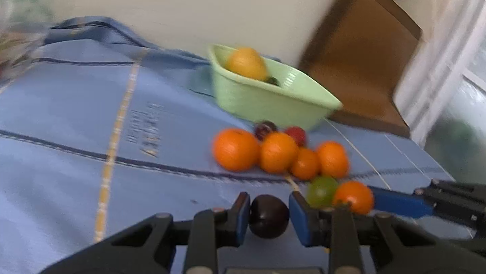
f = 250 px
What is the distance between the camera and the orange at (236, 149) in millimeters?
199

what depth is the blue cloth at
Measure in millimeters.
165

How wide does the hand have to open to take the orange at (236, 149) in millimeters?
40

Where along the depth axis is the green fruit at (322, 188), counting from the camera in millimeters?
206

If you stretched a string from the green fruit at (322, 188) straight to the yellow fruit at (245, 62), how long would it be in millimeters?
228

